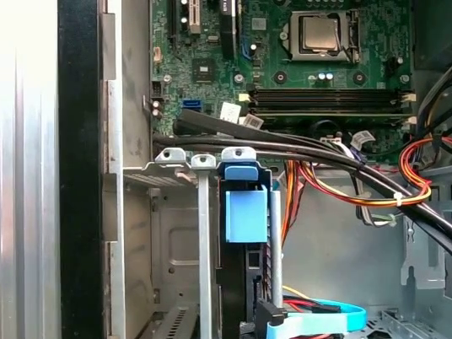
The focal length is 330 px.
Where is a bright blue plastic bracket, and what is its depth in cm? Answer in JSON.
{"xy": [350, 320], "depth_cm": 16.1}
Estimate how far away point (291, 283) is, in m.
0.326
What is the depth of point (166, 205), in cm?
32.1
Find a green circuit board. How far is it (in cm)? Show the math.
Pixel: (384, 18)
Edge pixels: (151, 67), (410, 64)
Apparent size = √((410 - 151)² + (67 - 64)²) = 259 px
True size ≈ 24.5 cm
Distance = focal length × true size / apparent size = 330 × 24.5 / 259 = 31.2 cm
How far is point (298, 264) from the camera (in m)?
0.327
